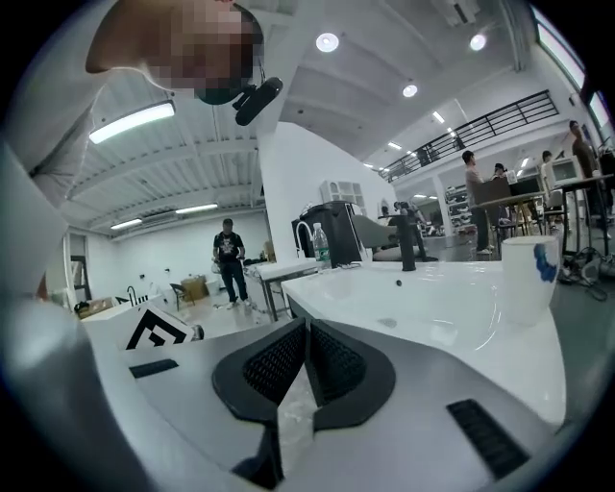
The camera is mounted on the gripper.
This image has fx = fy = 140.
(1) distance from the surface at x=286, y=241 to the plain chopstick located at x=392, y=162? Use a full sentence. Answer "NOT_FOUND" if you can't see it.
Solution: NOT_FOUND
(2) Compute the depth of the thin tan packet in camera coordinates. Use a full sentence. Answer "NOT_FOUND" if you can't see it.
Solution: NOT_FOUND
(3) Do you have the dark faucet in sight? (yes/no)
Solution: Yes
